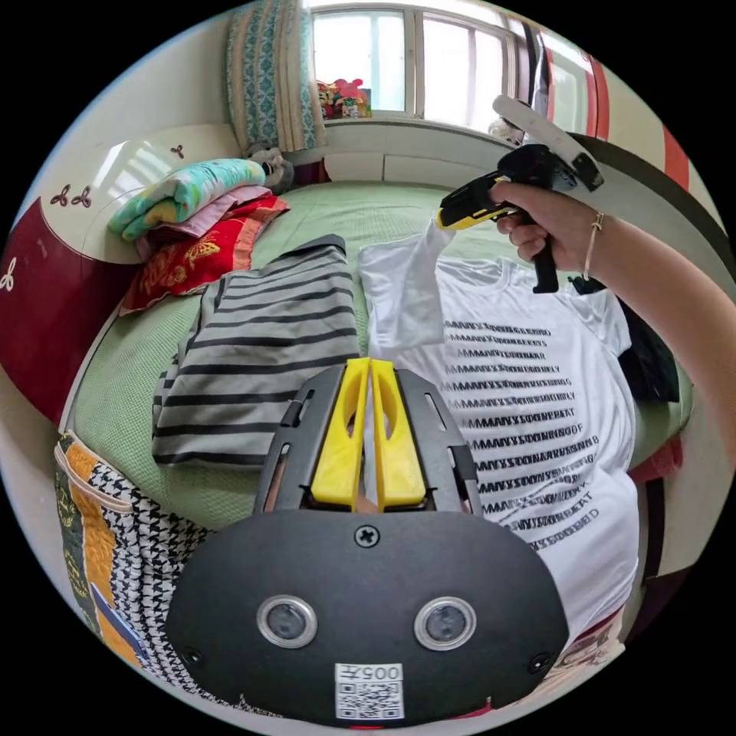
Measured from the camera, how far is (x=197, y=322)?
1.044ft

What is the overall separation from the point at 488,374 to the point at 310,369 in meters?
0.288

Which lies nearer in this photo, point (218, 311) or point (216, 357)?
point (216, 357)

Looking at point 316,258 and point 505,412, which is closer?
point 505,412

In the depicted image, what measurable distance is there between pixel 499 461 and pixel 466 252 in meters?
0.576

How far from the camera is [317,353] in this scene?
0.306 m

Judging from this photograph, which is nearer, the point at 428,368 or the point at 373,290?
the point at 428,368

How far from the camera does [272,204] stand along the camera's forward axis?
0.733 metres

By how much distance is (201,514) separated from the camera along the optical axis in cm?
23.0

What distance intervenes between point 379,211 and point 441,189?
937mm

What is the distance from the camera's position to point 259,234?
0.667 metres

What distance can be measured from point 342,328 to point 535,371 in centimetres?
36.0

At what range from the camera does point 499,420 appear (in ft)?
0.962

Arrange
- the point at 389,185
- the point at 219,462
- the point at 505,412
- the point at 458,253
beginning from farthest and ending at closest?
1. the point at 389,185
2. the point at 458,253
3. the point at 505,412
4. the point at 219,462

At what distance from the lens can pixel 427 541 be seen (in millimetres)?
46

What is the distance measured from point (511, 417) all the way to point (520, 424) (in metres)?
0.020

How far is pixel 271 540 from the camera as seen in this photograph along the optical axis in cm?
4.4

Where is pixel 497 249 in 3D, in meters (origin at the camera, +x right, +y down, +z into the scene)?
(0.428, -0.418, 0.586)

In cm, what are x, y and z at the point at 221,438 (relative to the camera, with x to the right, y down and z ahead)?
(-20.4, 9.0, 24.3)

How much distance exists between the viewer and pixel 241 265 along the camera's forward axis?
528mm

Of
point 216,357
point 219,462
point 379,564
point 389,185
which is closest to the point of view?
point 379,564

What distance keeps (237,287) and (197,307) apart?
0.632 feet

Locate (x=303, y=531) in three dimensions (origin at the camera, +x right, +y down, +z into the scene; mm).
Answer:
(-18, 43, 47)
